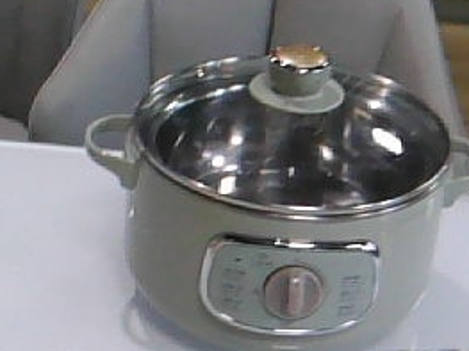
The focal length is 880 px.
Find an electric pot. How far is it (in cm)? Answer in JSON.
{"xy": [270, 273], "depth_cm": 57.7}
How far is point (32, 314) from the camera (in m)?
0.674
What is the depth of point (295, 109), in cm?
62.7
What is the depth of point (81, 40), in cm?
95.6
